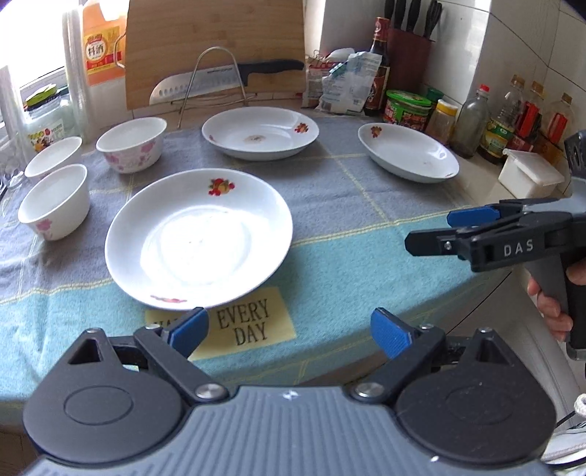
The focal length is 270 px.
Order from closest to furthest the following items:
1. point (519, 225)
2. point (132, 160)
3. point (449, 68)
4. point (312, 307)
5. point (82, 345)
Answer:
point (82, 345) < point (519, 225) < point (312, 307) < point (132, 160) < point (449, 68)

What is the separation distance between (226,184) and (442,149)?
0.385 m

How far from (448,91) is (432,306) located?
21.23 inches

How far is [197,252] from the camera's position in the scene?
0.251 m

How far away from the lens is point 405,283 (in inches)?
9.92

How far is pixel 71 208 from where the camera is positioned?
229 mm

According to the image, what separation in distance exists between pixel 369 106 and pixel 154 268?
56.0 cm

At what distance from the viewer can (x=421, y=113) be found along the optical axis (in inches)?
18.83

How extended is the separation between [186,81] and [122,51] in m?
0.186

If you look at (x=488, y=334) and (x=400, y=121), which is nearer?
(x=488, y=334)

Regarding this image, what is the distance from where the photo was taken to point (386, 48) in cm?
45.6

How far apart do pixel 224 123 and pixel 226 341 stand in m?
0.360

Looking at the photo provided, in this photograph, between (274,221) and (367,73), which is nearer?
(274,221)

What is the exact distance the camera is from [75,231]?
0.836 feet

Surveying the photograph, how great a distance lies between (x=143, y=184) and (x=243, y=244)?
0.185m

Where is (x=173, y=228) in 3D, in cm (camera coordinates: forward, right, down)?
(26.9, -12.3, -1.9)

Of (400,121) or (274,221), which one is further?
(400,121)

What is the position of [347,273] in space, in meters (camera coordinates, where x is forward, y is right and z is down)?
(0.256, 0.055, 0.026)

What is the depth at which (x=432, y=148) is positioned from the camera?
434mm

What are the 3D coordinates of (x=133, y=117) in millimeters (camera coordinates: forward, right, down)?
(484, -349, -286)

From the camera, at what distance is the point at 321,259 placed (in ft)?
0.870

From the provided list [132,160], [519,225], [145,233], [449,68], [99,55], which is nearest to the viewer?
[519,225]

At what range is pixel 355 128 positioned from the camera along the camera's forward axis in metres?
0.495
